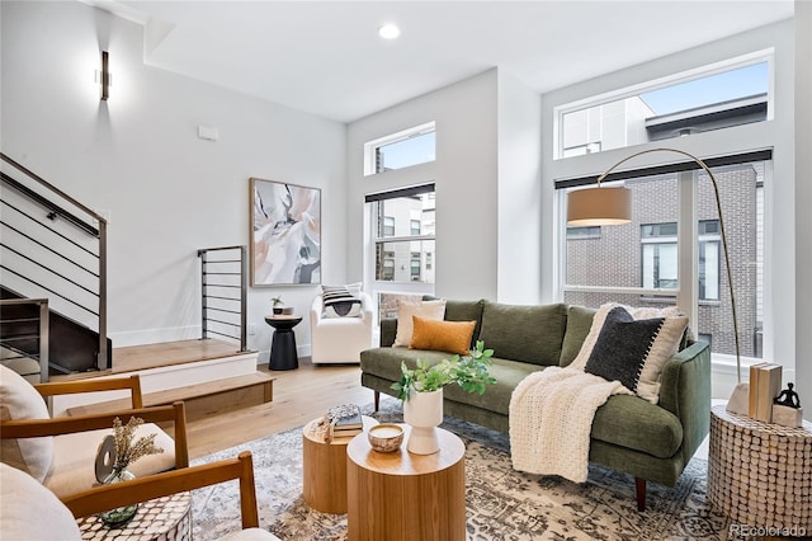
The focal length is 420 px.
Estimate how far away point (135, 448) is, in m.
1.252
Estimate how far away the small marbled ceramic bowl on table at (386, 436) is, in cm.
167.4
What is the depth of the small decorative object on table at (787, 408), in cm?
181.3
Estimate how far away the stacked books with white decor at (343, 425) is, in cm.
202.5
